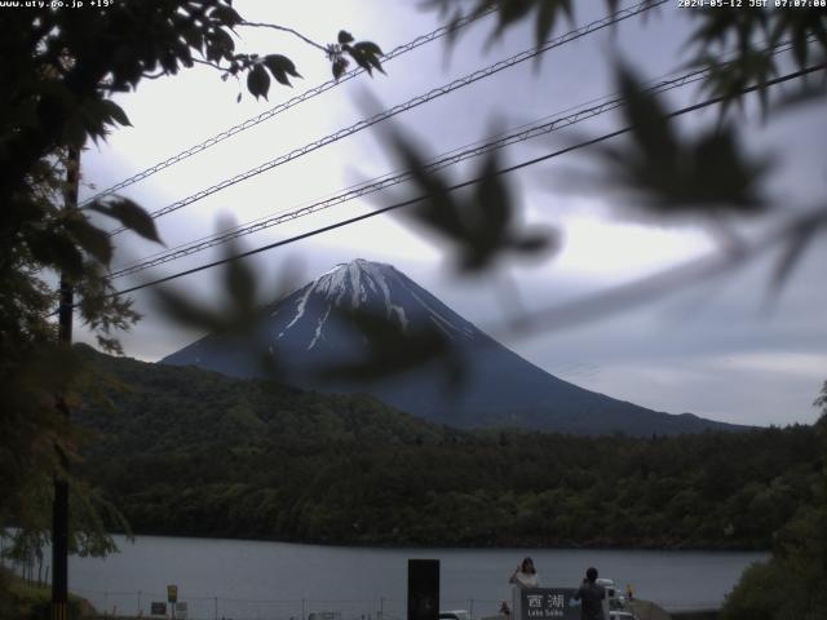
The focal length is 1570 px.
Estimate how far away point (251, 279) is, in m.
1.37
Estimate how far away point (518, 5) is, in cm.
156.4
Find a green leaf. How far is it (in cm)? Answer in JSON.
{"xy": [128, 216], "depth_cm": 181.9}
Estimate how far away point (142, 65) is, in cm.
251.7
